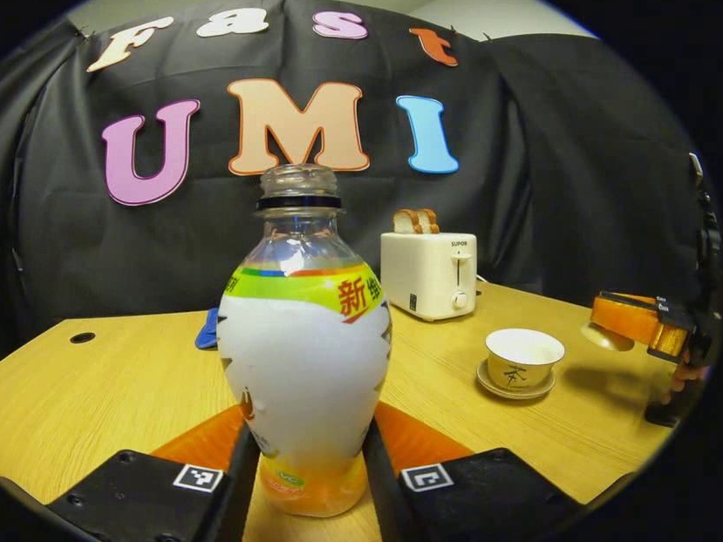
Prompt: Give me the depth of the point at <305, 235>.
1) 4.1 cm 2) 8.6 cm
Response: 2)

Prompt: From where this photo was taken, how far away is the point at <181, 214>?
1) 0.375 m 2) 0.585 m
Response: 2)

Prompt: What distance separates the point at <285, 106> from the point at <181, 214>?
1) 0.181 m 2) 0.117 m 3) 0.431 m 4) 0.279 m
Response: 3)

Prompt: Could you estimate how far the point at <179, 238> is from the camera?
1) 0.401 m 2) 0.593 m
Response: 2)

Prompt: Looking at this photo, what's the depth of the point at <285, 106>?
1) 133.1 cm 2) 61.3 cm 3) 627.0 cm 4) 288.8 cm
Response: 2)

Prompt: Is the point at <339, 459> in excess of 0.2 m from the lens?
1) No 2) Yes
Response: 1)

